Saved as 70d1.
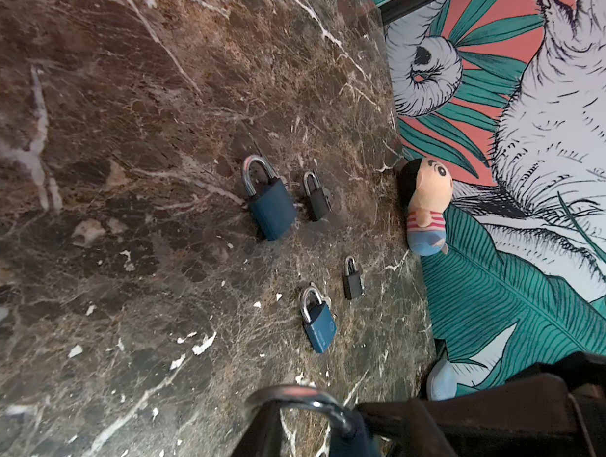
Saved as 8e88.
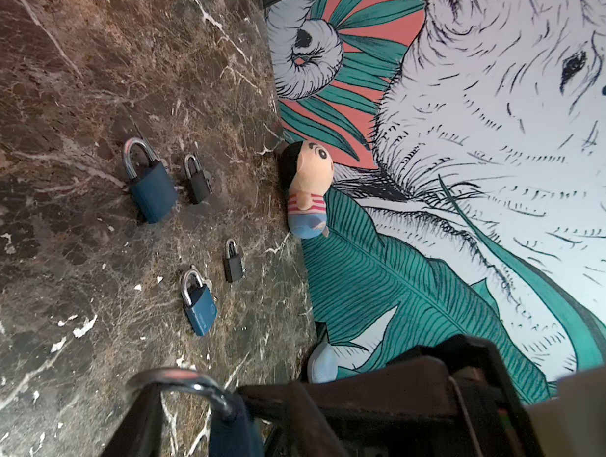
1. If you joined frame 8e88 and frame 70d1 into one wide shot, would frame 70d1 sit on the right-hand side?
no
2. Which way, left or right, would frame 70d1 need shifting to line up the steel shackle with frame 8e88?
left
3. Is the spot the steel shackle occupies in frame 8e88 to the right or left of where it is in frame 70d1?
left
